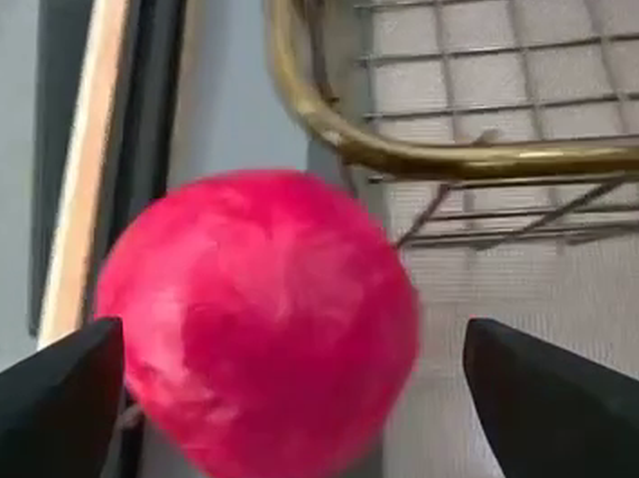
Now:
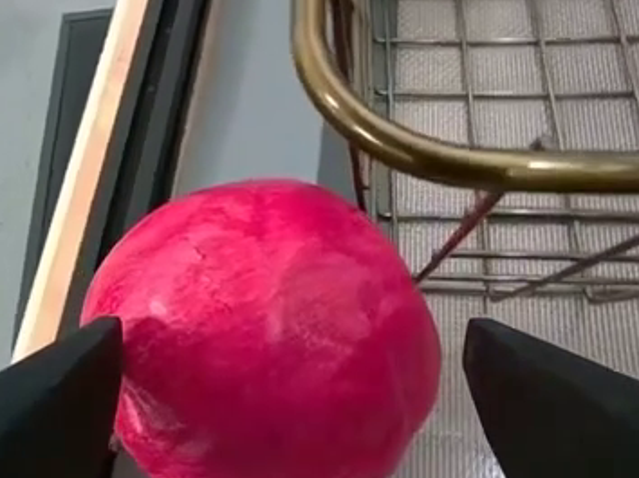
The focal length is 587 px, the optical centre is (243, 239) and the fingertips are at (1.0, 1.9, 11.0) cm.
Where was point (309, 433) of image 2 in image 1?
[320, 392]
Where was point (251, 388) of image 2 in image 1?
[265, 359]
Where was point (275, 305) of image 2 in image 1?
[276, 285]
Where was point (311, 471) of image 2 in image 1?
[322, 426]
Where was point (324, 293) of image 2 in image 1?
[322, 269]
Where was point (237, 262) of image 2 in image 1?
[238, 250]
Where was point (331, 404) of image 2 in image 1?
[336, 367]
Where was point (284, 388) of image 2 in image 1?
[290, 356]
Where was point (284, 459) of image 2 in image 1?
[298, 418]
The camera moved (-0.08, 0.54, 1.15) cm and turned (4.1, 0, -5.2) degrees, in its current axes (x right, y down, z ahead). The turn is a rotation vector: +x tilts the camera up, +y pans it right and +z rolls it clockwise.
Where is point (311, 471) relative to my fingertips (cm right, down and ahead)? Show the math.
Match in image 1: (322, 426)
Lens distortion: small, but the point shifts too little to triangulate reliably
Depth ≈ 10.4 cm
Right of the camera = (x - centre x) * depth / focal length = (311 - 243) * 10.4 / 587 = 1.2 cm
Down from the camera = (y - centre y) * depth / focal length = (471 - 239) * 10.4 / 587 = 4.1 cm
From the fingertips = (right, down, depth) - fingertips = (1.2, 4.1, 10.4) - (1.0, 1.9, 11.0) = (0.2, 2.2, -0.6) cm
If I closed now, would that point be between the fingertips? no
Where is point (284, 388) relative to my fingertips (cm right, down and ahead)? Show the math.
Match in image 1: (290, 356)
Lens distortion: small, but the point shifts too little to triangulate reliably
Depth ≈ 10.2 cm
Right of the camera = (x - centre x) * depth / focal length = (284 - 243) * 10.2 / 587 = 0.7 cm
Down from the camera = (y - centre y) * depth / focal length = (388 - 239) * 10.2 / 587 = 2.6 cm
From the fingertips = (right, down, depth) - fingertips = (0.7, 2.6, 10.2) - (1.0, 1.9, 11.0) = (-0.3, 0.7, -0.8) cm
If I closed now, would that point be between the fingertips? yes
